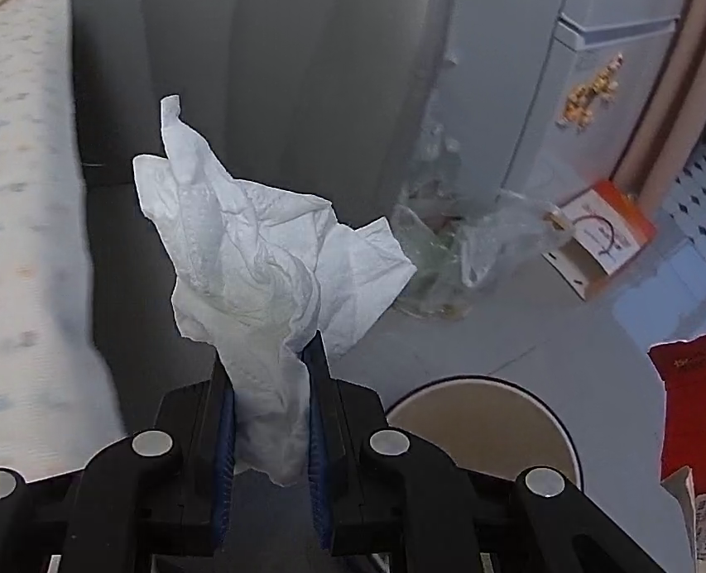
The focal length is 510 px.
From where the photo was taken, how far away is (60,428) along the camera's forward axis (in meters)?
0.146

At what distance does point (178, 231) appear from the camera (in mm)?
96

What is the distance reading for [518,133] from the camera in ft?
3.037

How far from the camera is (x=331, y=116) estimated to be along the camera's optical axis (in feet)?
1.237

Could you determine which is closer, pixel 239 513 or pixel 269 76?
pixel 269 76

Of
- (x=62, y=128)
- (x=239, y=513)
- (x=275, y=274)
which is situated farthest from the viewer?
(x=239, y=513)

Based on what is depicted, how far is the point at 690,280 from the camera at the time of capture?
3.964 feet

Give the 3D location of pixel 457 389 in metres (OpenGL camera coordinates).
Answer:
(0.113, -0.111, -0.529)

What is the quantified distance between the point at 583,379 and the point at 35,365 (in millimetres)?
1068

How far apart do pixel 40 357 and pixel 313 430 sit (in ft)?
0.394

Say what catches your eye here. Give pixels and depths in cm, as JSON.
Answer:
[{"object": "crumpled white tissue", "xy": [258, 253], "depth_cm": 10.3}]

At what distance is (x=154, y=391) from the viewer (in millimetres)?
458

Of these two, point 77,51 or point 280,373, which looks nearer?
point 280,373

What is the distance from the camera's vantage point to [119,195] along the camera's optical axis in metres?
0.585

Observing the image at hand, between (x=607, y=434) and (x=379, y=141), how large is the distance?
910mm

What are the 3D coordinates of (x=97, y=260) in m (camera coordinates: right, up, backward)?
(-0.289, 0.024, -0.527)

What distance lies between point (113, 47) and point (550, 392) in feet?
3.219

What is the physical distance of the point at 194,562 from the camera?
731mm
